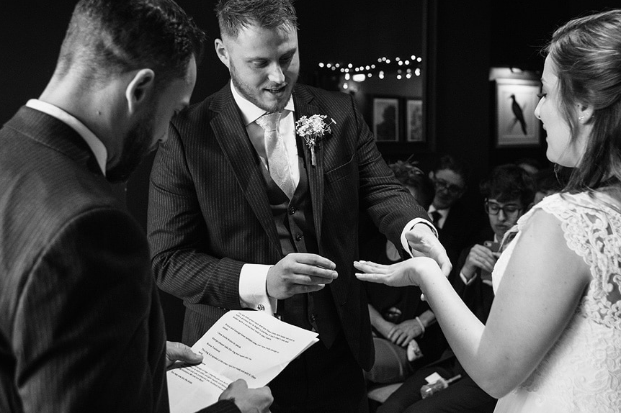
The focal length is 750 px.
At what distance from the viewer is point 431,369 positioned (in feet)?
12.3

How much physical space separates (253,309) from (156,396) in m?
0.86

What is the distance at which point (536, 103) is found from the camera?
720cm

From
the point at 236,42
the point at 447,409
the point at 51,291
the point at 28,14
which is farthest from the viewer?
the point at 28,14

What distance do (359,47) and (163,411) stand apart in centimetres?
414

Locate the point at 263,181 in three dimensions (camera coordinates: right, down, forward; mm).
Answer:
(-135, -71, 2175)

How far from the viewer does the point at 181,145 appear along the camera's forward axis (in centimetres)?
221

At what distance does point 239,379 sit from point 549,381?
2.20 feet

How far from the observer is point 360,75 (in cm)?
523

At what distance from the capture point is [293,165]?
2.25m

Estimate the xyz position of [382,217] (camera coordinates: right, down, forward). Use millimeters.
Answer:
(230, 35, 2386)

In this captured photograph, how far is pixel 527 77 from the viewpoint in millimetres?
7101

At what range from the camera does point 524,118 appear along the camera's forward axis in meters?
7.10

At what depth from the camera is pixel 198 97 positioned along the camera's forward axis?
14.2ft

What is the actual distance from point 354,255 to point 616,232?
3.18ft

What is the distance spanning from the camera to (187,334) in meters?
2.33

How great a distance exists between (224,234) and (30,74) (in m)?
2.36

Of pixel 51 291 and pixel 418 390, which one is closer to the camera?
pixel 51 291

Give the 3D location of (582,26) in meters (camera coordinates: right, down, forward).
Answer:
(0.59, -0.39, 1.59)

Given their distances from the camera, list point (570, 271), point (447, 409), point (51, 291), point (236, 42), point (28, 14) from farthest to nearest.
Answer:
point (28, 14), point (447, 409), point (236, 42), point (570, 271), point (51, 291)

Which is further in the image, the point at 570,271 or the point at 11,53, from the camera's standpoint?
the point at 11,53

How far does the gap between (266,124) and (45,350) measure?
1.41m
